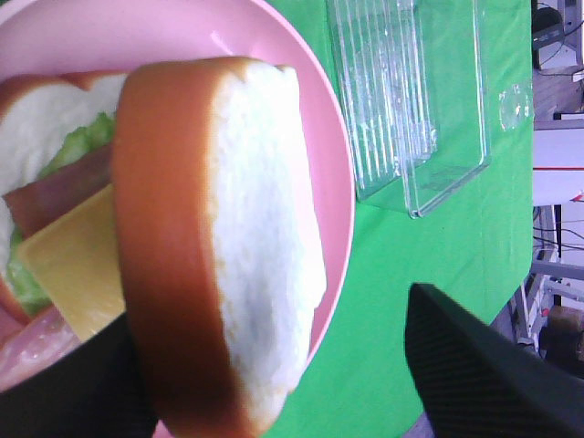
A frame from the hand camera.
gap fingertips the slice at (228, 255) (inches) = 1.9
